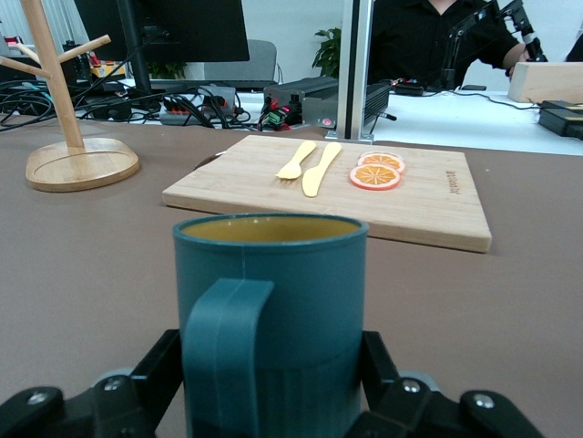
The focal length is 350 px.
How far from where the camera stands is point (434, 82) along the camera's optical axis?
3.766ft

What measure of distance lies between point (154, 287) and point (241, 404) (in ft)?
0.631

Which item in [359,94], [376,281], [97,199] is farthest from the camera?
[359,94]

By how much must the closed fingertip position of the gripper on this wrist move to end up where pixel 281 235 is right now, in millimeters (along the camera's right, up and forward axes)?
(4, 56, 4)

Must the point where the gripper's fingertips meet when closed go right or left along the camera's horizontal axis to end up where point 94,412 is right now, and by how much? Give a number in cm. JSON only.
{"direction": "left", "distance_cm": 4.6}

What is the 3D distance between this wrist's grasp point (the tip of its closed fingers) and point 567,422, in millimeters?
149

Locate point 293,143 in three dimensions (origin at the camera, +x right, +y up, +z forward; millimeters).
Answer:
(-1, 120, 536)

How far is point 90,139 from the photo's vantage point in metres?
0.589

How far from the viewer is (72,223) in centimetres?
35.8

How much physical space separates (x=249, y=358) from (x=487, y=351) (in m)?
0.178

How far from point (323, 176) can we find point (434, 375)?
0.264 m

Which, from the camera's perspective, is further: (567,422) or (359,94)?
(359,94)

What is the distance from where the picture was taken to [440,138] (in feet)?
2.104

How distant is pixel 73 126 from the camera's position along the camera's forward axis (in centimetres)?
54.6

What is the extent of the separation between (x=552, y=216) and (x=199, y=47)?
797 millimetres

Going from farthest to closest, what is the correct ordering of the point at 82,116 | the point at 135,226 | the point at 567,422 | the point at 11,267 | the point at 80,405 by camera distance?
the point at 82,116, the point at 135,226, the point at 11,267, the point at 567,422, the point at 80,405

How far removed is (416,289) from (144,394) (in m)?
0.203

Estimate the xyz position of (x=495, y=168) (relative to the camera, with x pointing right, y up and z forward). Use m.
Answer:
(0.277, 0.075, 0.483)

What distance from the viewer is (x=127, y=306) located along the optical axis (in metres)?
0.250

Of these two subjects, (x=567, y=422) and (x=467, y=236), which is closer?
(x=567, y=422)

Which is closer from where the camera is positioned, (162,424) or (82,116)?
(162,424)

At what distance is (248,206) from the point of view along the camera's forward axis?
0.359 meters

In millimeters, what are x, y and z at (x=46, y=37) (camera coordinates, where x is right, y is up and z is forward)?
(-346, 258, 488)

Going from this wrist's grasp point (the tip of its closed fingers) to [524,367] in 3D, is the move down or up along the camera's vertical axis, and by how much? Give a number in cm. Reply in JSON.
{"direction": "down", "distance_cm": 2.1}

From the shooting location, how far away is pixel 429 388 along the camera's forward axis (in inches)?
4.30

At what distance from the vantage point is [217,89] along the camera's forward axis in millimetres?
810

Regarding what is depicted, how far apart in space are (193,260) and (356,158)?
390 mm
